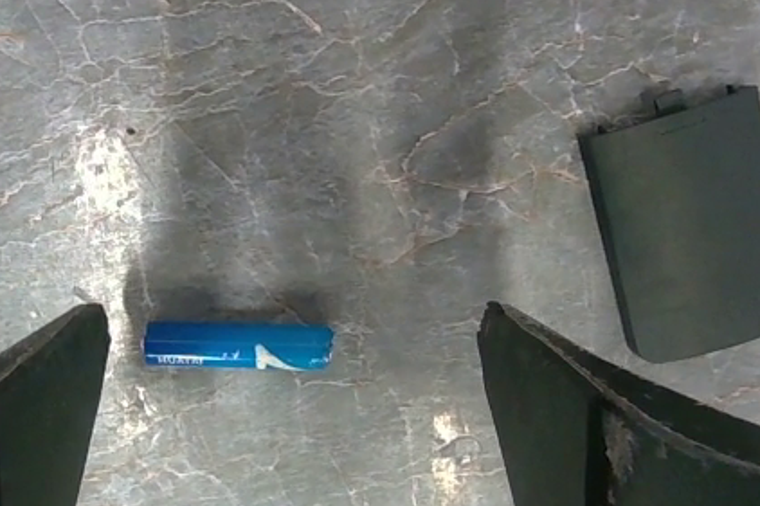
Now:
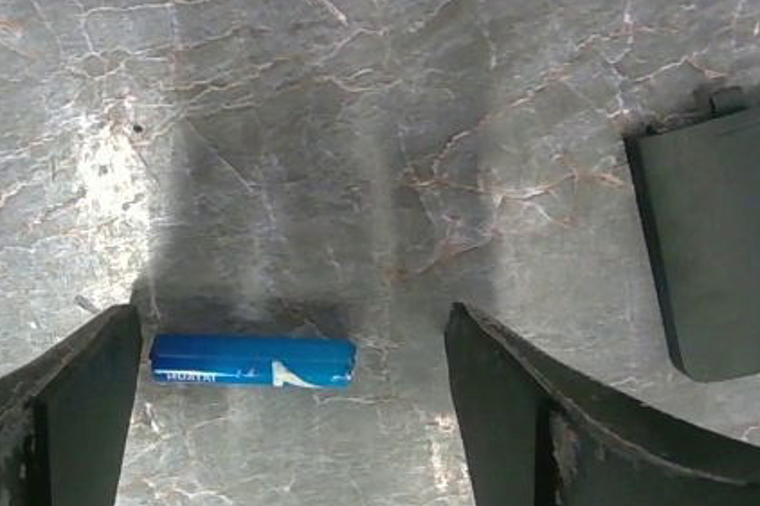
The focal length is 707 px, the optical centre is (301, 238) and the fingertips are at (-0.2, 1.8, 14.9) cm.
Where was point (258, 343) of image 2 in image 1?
[243, 329]
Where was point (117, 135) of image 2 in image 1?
[112, 138]
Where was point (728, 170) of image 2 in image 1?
[672, 165]
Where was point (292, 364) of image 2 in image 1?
[274, 348]
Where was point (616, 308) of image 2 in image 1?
[575, 295]
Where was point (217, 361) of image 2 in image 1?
[204, 345]
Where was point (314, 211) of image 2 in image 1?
[293, 206]
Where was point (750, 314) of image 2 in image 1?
[696, 299]
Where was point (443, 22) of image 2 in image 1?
[410, 32]
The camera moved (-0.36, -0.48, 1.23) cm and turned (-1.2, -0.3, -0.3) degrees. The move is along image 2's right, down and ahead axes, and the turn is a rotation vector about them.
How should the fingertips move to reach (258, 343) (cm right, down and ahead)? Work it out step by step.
Match in image 1: (243, 329)
Lens distortion: small
Corrected for the turn = (243, 329) rotated by (1.2, 0.3, 0.3) degrees = (246, 314)
Disparity in y = 314 − 343 = -29 px
Pixels from centre = 314 − 238 = 76 px
Depth = (focal length × move down − pixels from centre × move ahead) ÷ disparity = (707 × (-0.48) − 76 × 1.23) ÷ (-29) = (-339.36 − 93.48) ÷ (-29) = -432.84 ÷ (-29) = 14.9 cm
Right of the camera = (x − centre x) × depth ÷ focal length = (258 − 301) × 14.9 ÷ 707 = -0.9 cm
Down from the camera = (y − centre y) × depth ÷ focal length = (343 − 238) × 14.9 ÷ 707 = 2.2 cm
From the fingertips = (right, down, depth) − fingertips = (-0.9, 2.2, 14.9) − (-0.2, 1.8, 14.9) = (-0.7, 0.4, 0.0) cm
Would closing now pinch that exact spot? yes
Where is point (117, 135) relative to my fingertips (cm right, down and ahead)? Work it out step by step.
Match in image 1: (112, 138)
Lens distortion: small
Corrected for the turn = (112, 138) rotated by (1.2, 0.3, 0.3) degrees = (116, 122)
Disparity in y = 122 − 135 = -13 px
Pixels from centre = 122 − 238 = -116 px
Depth = (focal length × move down − pixels from centre × move ahead) ÷ disparity = (707 × (-0.48) − (-116) × 1.23) ÷ (-13) = (-339.36 − (-142.68)) ÷ (-13) = -196.68 ÷ (-13) = 15.1 cm
Right of the camera = (x − centre x) × depth ÷ focal length = (117 − 301) × 15.1 ÷ 707 = -3.9 cm
Down from the camera = (y − centre y) × depth ÷ focal length = (135 − 238) × 15.1 ÷ 707 = -2.2 cm
From the fingertips = (right, down, depth) − fingertips = (-3.9, -2.2, 15.1) − (-0.2, 1.8, 14.9) = (-3.7, -4.0, 0.2) cm
Would closing now pinch that exact spot? no
